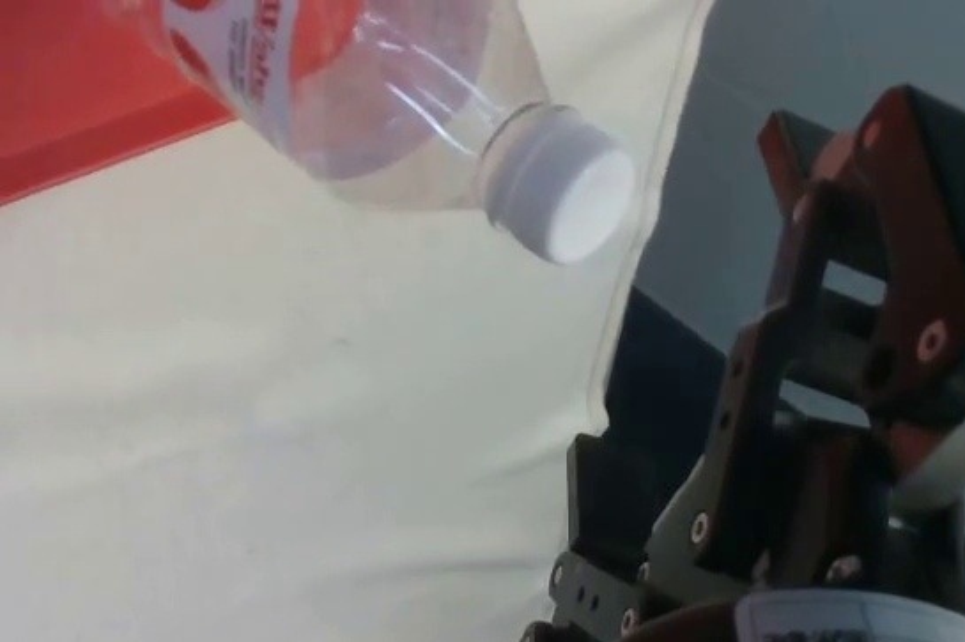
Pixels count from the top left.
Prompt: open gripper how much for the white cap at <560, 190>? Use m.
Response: 0.032

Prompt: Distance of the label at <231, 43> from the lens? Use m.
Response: 0.258

